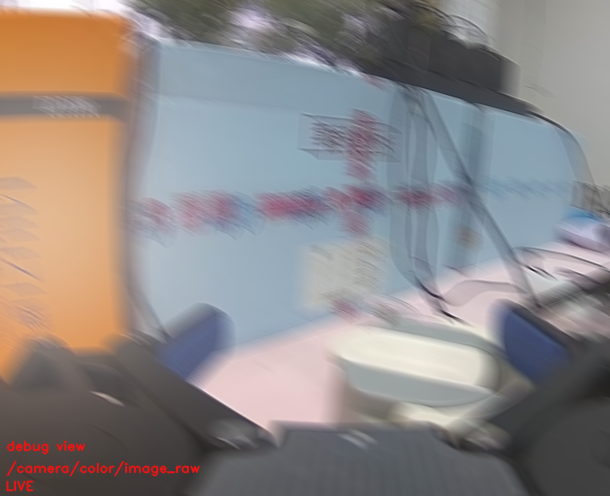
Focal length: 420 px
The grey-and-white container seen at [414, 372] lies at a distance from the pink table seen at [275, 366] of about 0.290 meters.
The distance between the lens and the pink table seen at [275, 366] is 0.397 meters.
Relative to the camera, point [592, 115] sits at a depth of 1.911 meters.
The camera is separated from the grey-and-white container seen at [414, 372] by 0.125 meters.
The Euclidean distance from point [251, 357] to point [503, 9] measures 2.803 meters.
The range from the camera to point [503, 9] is 2.212 meters.
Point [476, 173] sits 0.636 meters from the camera.
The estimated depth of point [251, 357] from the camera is 0.411 meters.
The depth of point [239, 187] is 0.374 meters.
